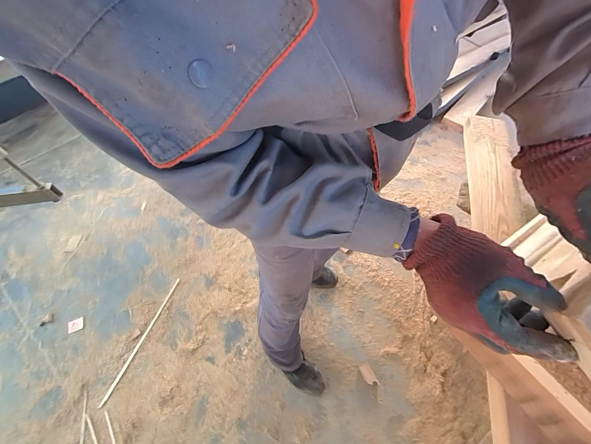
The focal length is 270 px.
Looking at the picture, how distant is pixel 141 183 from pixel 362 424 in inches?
65.62

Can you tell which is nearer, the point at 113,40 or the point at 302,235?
the point at 113,40

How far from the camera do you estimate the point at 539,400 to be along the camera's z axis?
504 millimetres

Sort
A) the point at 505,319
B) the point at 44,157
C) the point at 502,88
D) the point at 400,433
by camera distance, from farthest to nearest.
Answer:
1. the point at 44,157
2. the point at 400,433
3. the point at 502,88
4. the point at 505,319

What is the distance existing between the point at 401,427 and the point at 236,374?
2.147 feet

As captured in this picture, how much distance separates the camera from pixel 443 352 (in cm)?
107.8

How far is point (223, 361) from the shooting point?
110.4cm

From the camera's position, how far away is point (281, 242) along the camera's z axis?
29.5 centimetres

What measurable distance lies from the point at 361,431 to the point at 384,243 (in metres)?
1.019

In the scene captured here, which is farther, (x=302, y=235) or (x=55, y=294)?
(x=55, y=294)

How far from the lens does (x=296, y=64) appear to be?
0.546 ft

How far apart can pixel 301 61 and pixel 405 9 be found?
0.208 ft

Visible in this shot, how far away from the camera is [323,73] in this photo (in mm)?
176

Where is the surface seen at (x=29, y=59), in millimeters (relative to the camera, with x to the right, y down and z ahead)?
(-131, -80, 131)

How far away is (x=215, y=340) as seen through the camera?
1.146 metres

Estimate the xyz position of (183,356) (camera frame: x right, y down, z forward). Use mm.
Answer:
(-472, 566, 1118)

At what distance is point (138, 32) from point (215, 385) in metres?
1.218

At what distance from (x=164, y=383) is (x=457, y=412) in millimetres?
1124

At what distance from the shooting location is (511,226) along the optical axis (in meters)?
0.786

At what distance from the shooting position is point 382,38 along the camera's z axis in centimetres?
18.1

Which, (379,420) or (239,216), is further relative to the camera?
(379,420)

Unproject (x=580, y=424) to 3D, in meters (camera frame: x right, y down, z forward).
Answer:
(0.500, 0.355, 0.465)

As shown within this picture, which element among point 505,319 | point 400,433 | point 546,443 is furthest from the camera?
point 400,433
